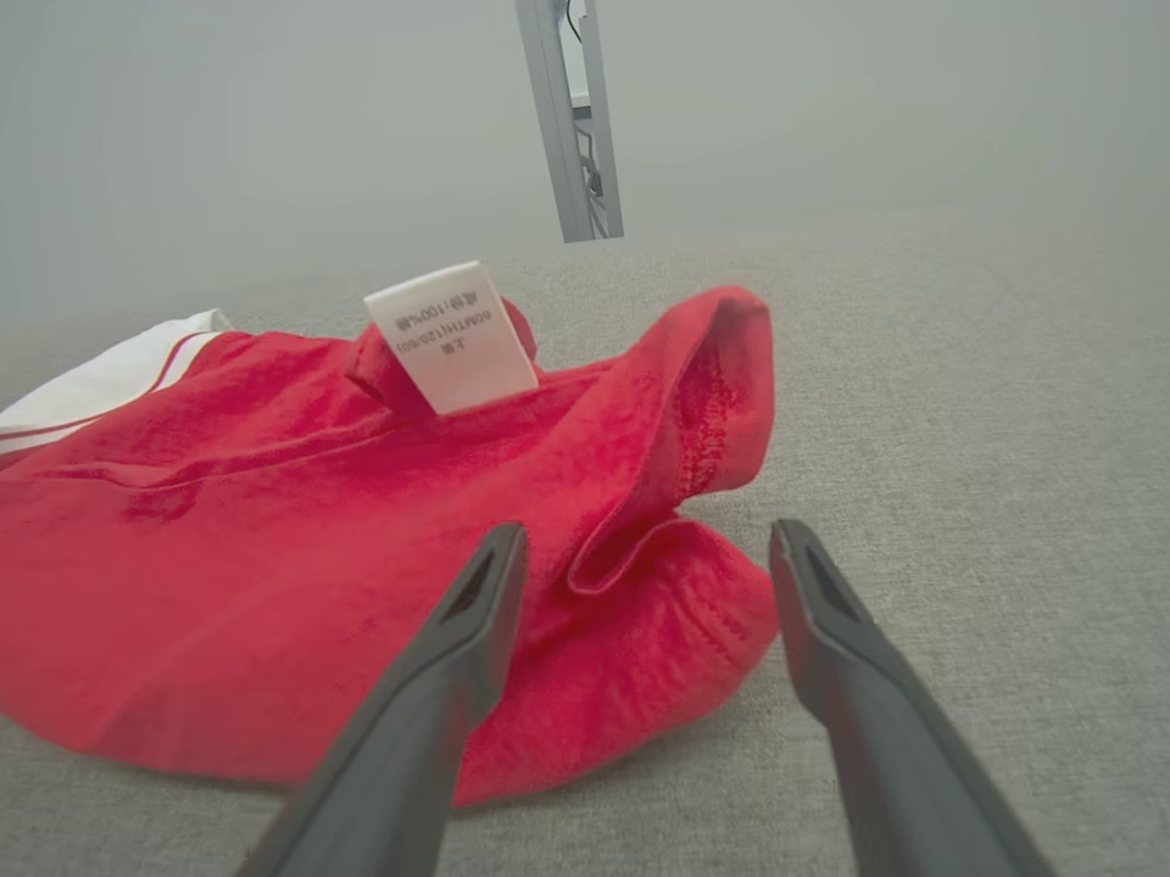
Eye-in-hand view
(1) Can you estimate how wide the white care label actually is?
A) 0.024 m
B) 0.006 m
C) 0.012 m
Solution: A)
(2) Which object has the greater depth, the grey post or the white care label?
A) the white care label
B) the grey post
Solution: B)
